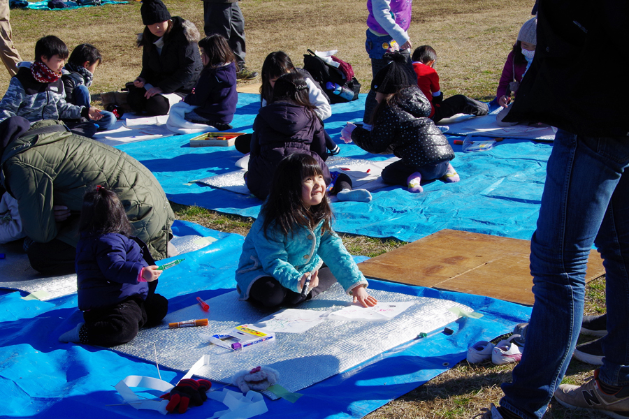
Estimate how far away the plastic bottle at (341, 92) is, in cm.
815.6
